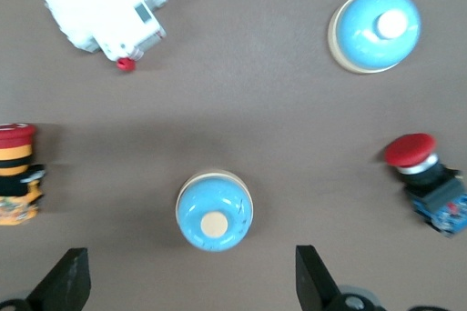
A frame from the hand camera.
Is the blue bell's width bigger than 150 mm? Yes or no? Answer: no
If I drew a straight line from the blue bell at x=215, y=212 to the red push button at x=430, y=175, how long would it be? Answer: roughly 166 mm
